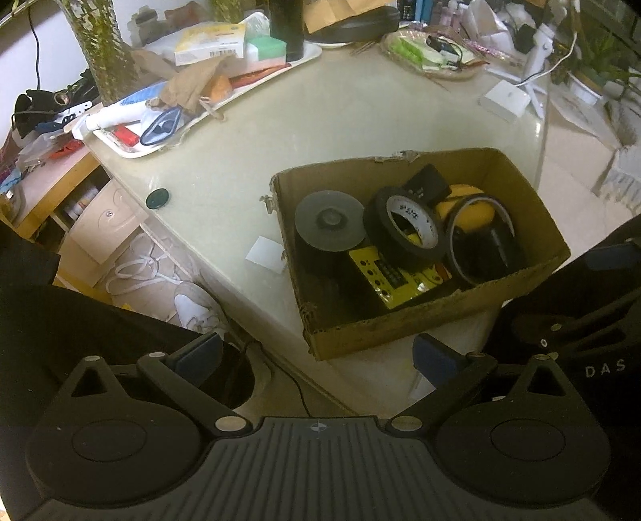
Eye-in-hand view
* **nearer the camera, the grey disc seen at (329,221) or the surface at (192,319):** The grey disc seen at (329,221)
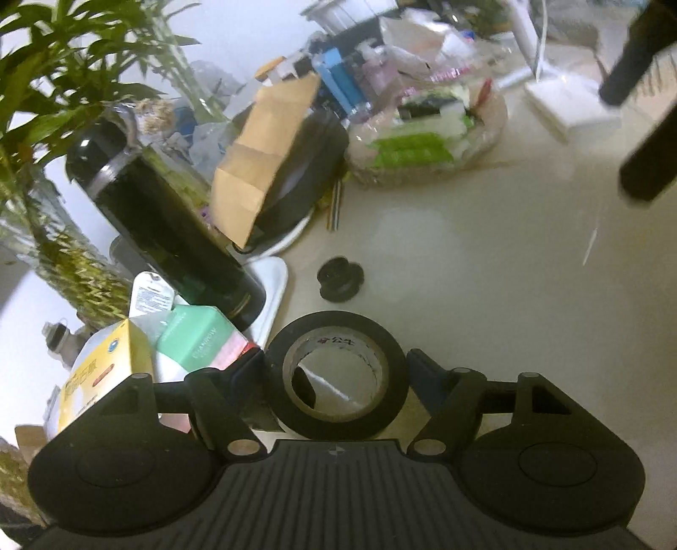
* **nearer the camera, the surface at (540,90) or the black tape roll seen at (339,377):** The black tape roll seen at (339,377)
